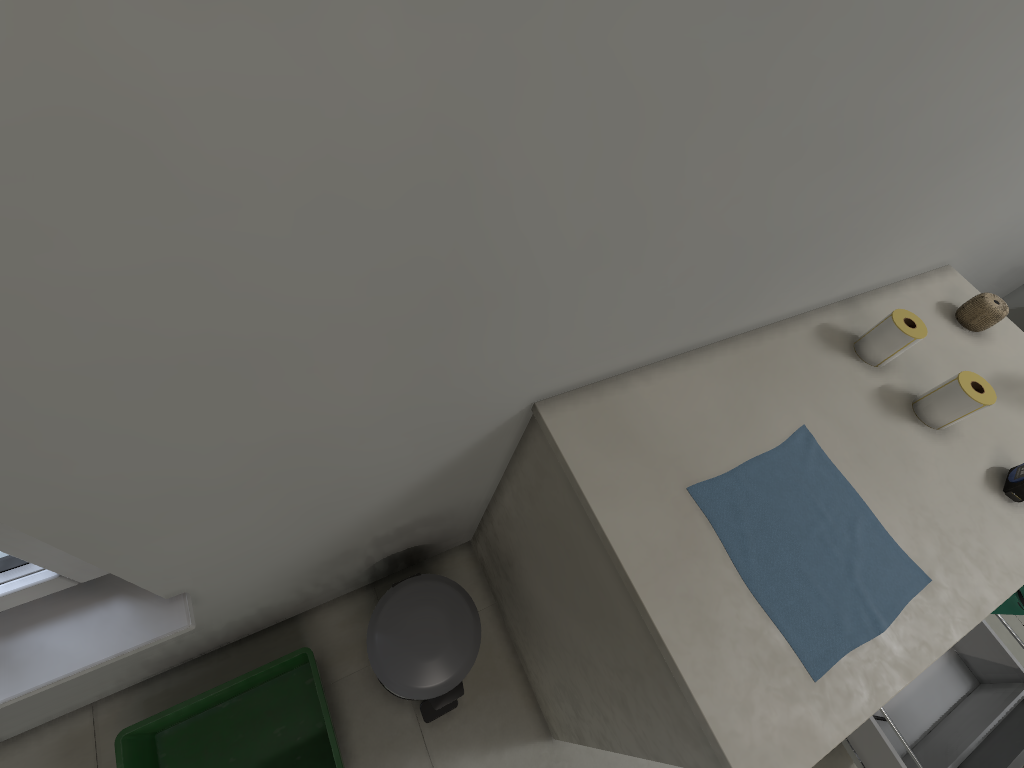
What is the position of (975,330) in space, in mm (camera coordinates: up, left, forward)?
(125, -1086, 1188)

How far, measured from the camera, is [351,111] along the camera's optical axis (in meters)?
0.315

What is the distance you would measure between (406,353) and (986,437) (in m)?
1.174

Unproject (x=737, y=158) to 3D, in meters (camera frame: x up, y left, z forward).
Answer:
(0.238, -0.238, 0.535)

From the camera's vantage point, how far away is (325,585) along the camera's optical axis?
126.7 cm

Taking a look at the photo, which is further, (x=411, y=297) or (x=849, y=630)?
(x=849, y=630)

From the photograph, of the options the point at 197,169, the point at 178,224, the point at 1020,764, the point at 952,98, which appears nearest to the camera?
the point at 197,169

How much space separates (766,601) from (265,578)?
908 mm

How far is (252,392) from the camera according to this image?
0.503 metres

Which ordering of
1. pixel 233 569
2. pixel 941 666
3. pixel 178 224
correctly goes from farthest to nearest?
pixel 941 666 > pixel 233 569 > pixel 178 224

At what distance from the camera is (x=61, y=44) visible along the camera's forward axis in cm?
23.2

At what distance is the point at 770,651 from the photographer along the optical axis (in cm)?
71.1

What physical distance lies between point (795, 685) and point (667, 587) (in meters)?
0.206

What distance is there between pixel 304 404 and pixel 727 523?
64.9 centimetres

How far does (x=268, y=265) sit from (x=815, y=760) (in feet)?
2.796

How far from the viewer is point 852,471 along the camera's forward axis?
2.977 ft

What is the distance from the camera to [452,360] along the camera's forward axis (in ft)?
2.044

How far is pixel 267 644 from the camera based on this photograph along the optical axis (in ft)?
4.422

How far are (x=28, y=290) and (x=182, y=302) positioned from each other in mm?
83

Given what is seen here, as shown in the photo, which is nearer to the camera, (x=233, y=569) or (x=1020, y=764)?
(x=233, y=569)

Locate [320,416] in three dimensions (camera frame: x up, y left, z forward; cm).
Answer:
(-3.8, 22.5, 59.6)

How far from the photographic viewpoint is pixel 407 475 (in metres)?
0.882

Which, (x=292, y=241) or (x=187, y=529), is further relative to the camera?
(x=187, y=529)
